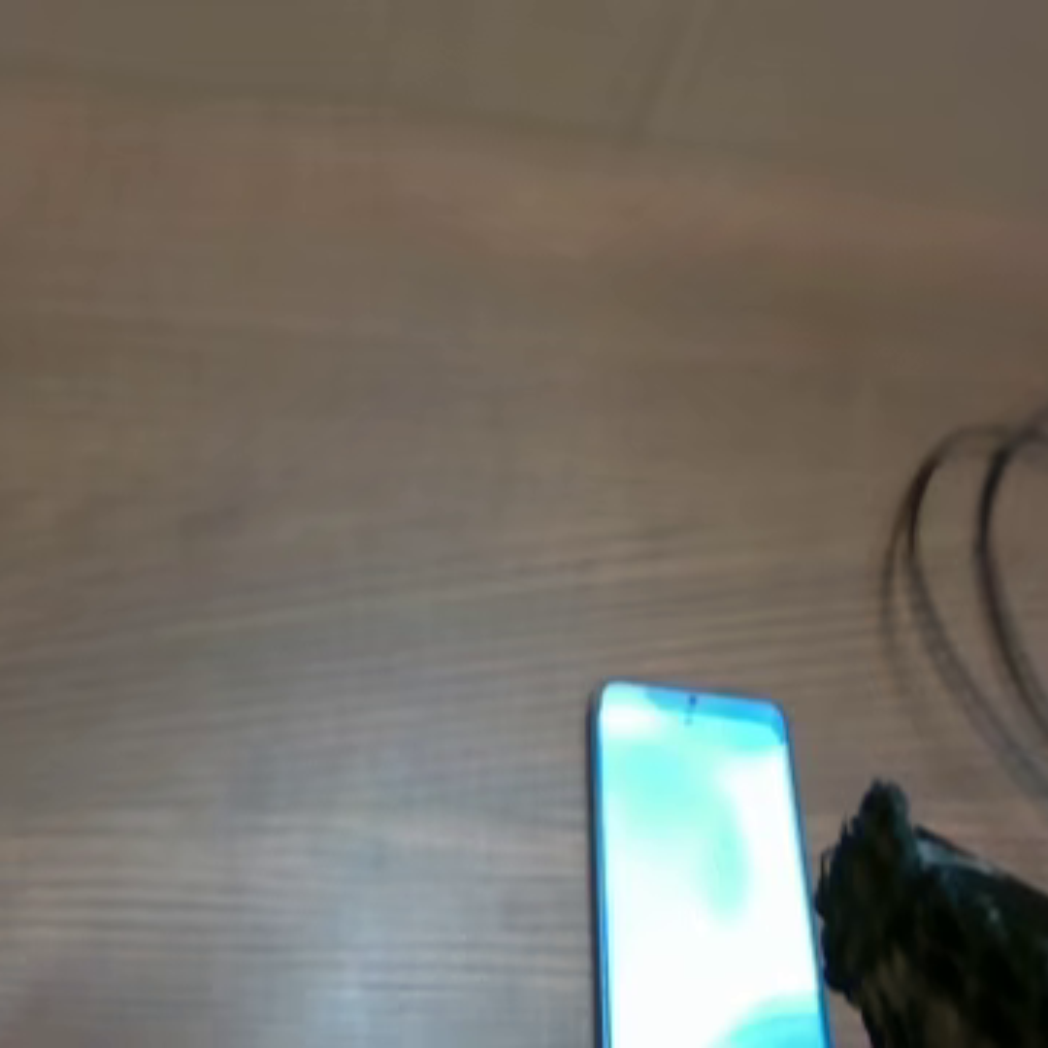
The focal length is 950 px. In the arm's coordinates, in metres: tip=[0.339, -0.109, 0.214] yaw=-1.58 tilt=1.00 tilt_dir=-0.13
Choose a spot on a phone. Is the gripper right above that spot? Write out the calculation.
Phone: at (705, 871)
Spot straight below the gripper: (264, 1003)
Offset right in the picture ≈ 0.147 m
Offset up in the picture ≈ 0.042 m
Picture right, in the arm's axes = (cos(yaw), sin(yaw)) = (cos(-1.58), sin(-1.58)) = (-0.009, -1.000)
Picture up, in the arm's axes = (-sin(yaw), cos(yaw)) = (1.000, -0.009)
Move = offset right × picture right + offset up × picture up = 0.147 × (-0.009, -1.000) + 0.042 × (1.000, -0.009) = (0.041, -0.147) m
Goal = tip + move = (0.339, -0.109) + (0.041, -0.147) = (0.380, -0.256) m
Distance to move = √(0.041² + (-0.147)²) = 0.153 m
Lined up (within 0.02 m)? 0.153 ≥ 0.02, so no
